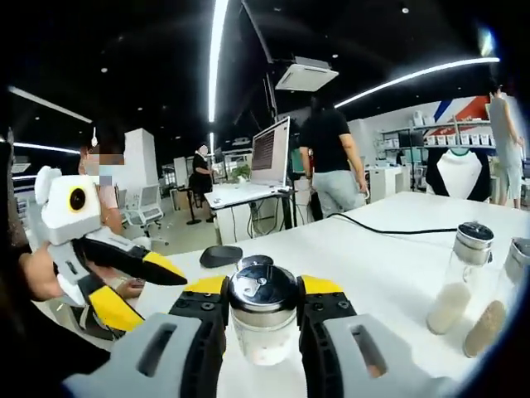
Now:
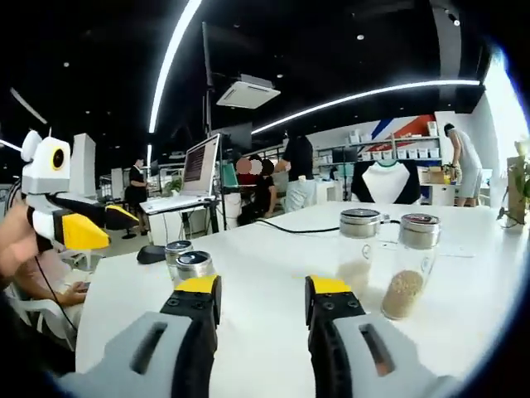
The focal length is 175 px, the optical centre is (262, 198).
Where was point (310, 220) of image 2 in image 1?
[391, 216]
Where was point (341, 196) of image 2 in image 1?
[409, 184]
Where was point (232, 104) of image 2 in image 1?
[291, 87]
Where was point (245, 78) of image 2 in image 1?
[300, 60]
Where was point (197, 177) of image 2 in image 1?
[267, 166]
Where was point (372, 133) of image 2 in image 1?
[434, 115]
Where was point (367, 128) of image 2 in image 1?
[429, 110]
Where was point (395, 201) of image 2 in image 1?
[468, 197]
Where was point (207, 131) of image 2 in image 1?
[274, 115]
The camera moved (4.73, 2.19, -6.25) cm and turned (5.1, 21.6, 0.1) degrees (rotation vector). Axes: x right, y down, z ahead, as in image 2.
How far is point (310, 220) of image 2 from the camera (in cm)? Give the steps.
In image 1: (391, 216)
Lens distortion: too large to triangulate
Depth ≈ 64.5 cm
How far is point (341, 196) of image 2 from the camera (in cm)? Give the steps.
In image 1: (409, 184)
Lens distortion: too large to triangulate
Depth ≈ 392.3 cm
